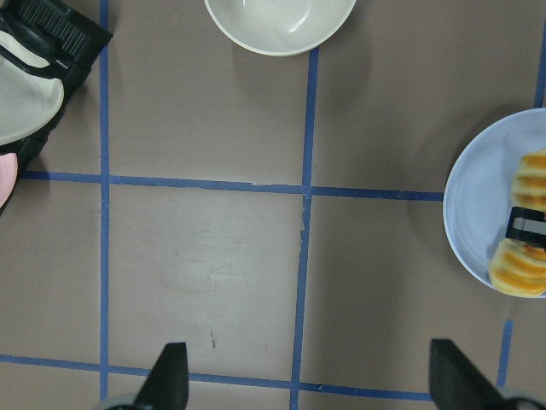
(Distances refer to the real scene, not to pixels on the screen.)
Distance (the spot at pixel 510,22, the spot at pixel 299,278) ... 36.0 cm
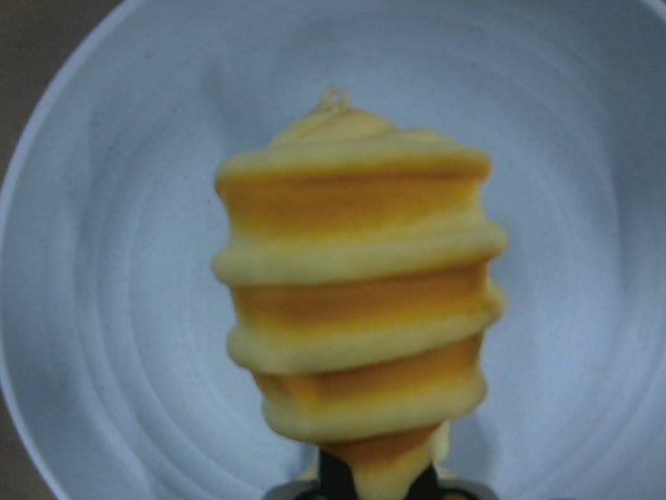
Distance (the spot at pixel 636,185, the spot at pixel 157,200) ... 13.3 cm
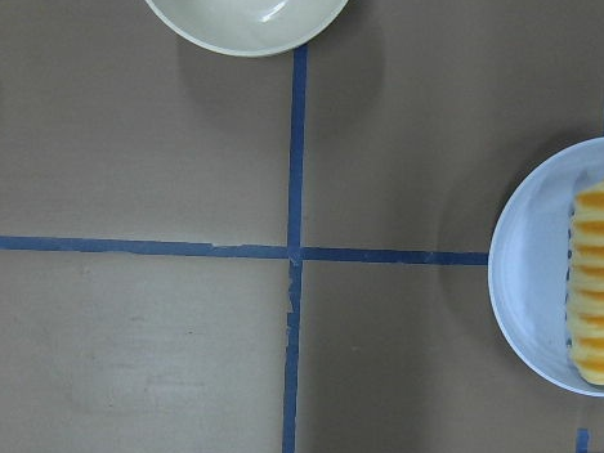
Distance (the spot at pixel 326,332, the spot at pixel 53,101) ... 26.8 cm
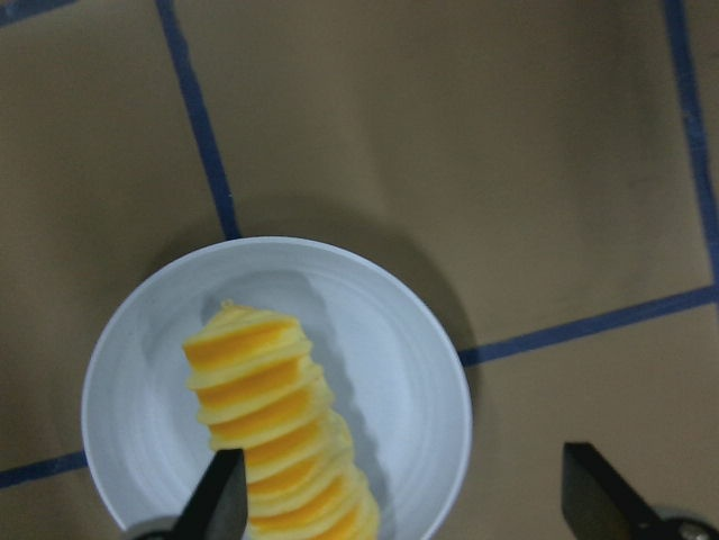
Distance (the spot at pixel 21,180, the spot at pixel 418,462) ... 26.0 cm
